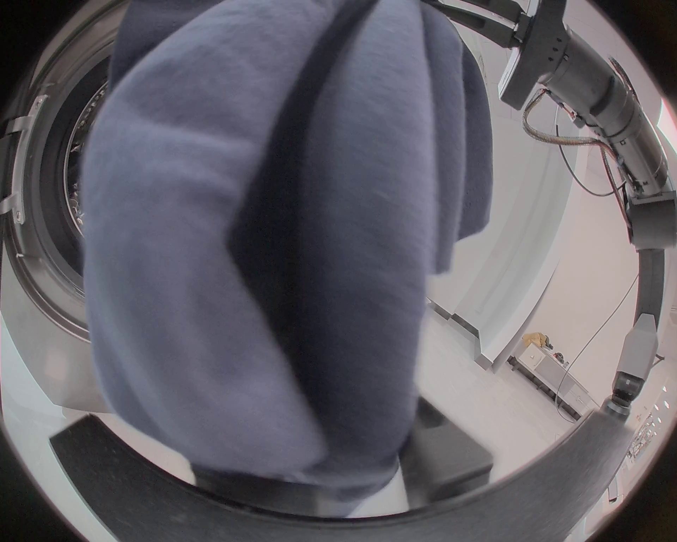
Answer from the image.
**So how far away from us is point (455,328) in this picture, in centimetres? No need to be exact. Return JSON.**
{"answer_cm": 184}

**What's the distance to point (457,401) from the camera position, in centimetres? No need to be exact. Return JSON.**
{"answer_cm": 70}

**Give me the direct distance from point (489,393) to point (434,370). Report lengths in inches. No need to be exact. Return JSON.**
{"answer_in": 21}

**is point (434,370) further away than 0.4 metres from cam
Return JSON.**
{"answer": true}

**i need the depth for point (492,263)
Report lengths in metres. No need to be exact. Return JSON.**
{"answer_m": 1.78}

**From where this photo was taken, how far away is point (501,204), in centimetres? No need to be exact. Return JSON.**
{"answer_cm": 168}

